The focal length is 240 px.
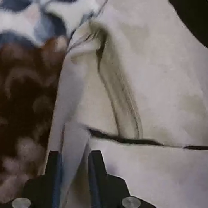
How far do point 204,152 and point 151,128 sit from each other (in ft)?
0.231

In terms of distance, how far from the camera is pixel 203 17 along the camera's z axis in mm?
297

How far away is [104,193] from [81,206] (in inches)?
2.05

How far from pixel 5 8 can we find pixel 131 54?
0.100m

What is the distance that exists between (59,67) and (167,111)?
96mm

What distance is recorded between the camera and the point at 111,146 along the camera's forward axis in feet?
0.520

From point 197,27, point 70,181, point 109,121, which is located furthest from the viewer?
point 197,27

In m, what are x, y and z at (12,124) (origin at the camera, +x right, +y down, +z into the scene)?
(-0.055, 0.013, 0.138)

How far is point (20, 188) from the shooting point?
0.431ft

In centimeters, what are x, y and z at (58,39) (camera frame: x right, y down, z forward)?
(-3.2, -4.7, 16.7)

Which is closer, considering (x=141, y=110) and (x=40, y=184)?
(x=40, y=184)

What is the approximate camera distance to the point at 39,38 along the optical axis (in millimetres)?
158

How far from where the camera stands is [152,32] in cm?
20.4

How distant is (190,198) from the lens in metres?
0.191

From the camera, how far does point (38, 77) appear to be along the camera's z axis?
0.153m

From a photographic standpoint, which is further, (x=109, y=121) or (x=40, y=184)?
(x=109, y=121)

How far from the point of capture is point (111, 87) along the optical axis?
0.568 feet

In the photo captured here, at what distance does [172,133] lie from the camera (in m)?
0.194

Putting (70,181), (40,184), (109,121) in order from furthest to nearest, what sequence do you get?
(109,121), (70,181), (40,184)

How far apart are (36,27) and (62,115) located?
67 millimetres

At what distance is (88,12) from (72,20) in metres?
0.019

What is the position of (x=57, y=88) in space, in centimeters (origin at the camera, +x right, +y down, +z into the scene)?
(-3.0, -1.0, 15.2)

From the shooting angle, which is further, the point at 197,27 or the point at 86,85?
the point at 197,27
